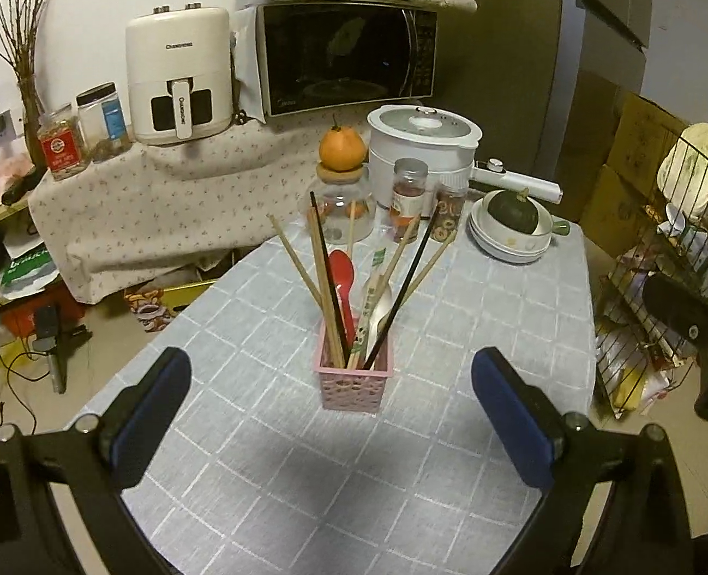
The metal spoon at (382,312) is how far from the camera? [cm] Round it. 36cm
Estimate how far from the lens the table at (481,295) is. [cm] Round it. 53cm
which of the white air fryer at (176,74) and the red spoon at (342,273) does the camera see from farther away the white air fryer
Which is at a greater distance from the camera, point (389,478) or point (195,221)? point (195,221)
